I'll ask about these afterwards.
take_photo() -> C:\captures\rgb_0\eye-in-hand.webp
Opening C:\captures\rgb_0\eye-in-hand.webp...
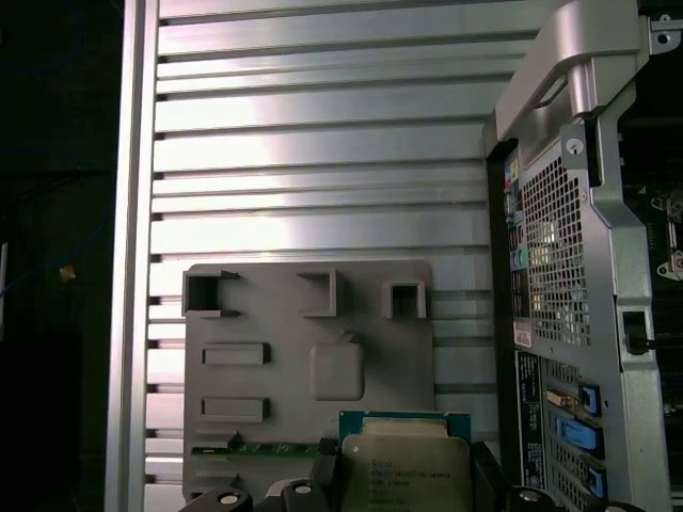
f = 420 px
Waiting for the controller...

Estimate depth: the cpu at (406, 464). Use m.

0.141 m

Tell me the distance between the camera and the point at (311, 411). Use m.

0.360 m

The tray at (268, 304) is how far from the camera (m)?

0.366 m

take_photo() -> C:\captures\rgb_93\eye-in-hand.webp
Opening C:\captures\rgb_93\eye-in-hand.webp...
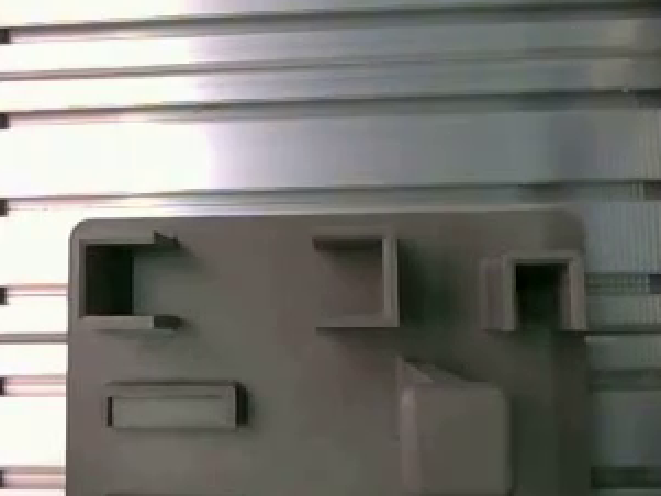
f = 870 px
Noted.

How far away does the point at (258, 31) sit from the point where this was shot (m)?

0.380 m

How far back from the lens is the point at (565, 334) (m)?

0.367 m

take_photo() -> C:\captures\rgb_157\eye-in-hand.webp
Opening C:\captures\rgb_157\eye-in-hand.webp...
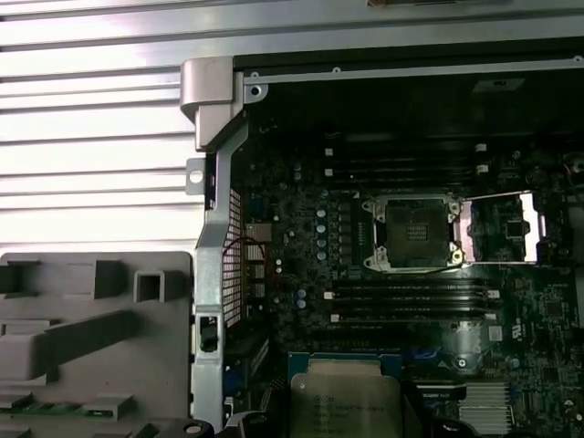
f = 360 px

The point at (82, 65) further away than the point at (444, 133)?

Yes

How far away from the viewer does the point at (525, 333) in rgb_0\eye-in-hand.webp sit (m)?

0.303 m

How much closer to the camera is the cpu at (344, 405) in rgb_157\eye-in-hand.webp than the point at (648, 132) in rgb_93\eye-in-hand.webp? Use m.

0.232 m

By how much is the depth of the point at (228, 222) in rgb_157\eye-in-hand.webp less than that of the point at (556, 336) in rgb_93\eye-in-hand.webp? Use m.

0.141 m

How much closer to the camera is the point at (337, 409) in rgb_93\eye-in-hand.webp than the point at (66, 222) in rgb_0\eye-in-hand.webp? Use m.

0.973 m

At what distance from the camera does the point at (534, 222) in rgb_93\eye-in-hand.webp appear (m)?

0.367 m

